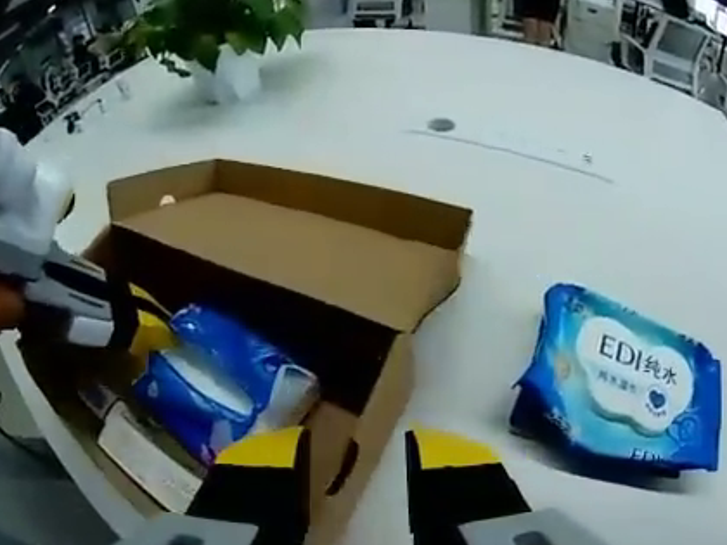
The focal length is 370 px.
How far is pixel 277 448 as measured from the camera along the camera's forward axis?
0.090 metres

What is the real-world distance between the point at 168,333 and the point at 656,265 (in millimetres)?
455

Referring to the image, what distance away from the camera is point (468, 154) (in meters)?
0.433

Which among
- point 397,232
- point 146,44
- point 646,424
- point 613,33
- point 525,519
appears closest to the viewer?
point 525,519

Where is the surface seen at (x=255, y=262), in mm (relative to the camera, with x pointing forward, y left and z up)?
(241, 74, 7)

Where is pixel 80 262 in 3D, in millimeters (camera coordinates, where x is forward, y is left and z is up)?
(215, 214, 8)

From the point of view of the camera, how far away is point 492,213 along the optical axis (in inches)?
14.13

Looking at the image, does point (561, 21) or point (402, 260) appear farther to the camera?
point (561, 21)

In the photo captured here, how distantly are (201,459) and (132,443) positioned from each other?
5.0cm

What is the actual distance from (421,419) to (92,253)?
0.315m

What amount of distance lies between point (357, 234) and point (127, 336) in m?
0.208

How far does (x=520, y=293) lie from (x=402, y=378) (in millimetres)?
149

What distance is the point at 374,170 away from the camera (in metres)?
0.429

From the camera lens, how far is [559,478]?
0.193 metres

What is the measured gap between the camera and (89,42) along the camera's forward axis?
392.5 centimetres

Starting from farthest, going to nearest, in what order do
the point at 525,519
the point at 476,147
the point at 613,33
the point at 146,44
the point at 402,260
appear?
the point at 613,33 → the point at 146,44 → the point at 476,147 → the point at 402,260 → the point at 525,519

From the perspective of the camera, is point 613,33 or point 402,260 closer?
point 402,260

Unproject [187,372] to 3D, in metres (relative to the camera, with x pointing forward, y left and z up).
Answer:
(0.227, 0.122, -0.070)

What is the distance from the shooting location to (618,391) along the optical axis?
191 millimetres

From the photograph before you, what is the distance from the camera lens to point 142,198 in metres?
0.315

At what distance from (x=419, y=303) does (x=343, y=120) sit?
409 millimetres

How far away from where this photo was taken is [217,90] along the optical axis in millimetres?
637

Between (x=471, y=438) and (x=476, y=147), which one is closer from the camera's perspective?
(x=471, y=438)
